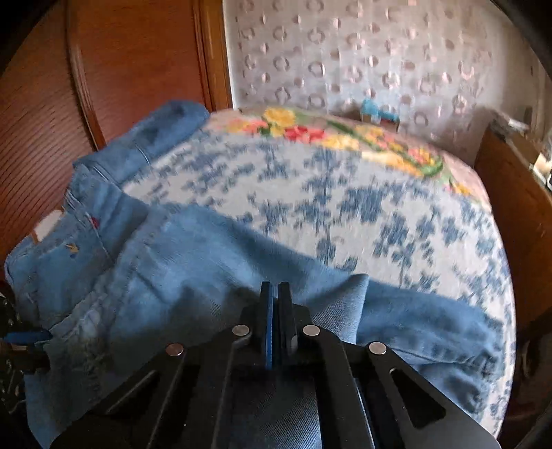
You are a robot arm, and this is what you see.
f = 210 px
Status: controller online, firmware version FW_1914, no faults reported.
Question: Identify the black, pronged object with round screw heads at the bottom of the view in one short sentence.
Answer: It is a robot gripper.

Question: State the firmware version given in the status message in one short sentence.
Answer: The firmware version is FW_1914.

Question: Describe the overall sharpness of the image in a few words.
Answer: Slightly soft and blurry.

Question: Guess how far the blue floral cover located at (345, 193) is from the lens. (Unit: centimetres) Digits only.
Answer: 30.8

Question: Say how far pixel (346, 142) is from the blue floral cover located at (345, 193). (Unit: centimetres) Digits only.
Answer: 71.5

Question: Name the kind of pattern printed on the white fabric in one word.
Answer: Floral

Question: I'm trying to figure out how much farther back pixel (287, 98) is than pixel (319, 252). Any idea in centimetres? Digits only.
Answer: 141.5

